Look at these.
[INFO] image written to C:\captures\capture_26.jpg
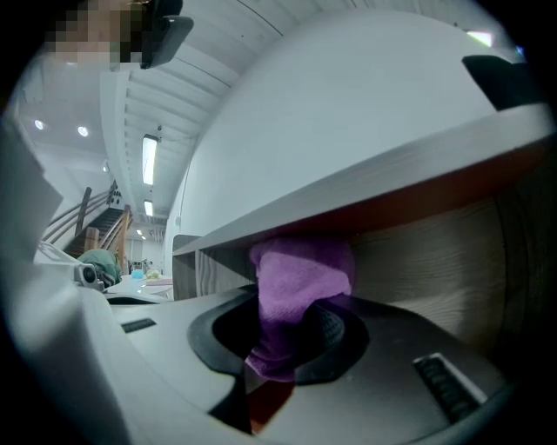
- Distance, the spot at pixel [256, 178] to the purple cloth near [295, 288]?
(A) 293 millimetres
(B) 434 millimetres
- A
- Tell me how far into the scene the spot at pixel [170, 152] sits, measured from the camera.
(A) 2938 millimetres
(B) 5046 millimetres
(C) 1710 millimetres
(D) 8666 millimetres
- C
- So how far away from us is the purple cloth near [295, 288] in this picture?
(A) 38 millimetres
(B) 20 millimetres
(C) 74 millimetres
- C
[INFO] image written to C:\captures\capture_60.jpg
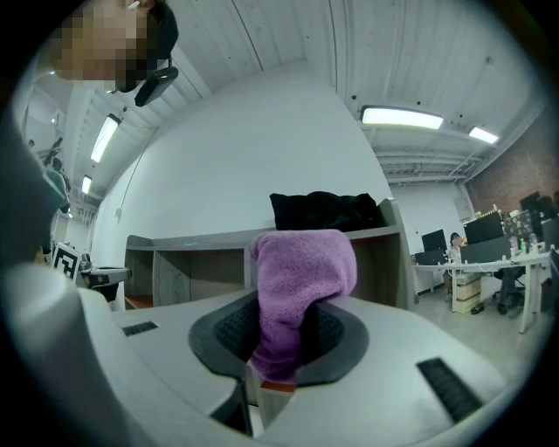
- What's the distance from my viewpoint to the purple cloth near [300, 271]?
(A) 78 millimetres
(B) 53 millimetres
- A
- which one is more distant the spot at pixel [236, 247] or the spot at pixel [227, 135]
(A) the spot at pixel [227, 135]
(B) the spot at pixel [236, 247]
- A
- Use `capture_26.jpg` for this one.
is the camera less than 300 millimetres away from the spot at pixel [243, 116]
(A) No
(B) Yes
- A
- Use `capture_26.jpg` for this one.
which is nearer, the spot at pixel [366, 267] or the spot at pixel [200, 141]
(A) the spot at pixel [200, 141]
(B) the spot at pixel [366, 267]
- B
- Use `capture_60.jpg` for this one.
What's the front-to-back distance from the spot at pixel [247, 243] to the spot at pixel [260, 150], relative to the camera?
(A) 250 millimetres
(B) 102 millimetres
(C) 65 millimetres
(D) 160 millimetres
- A
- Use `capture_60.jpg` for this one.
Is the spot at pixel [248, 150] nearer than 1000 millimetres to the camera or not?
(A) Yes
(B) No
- A
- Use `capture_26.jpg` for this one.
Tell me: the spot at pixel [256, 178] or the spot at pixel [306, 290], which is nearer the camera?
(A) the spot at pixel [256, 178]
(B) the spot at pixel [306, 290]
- B
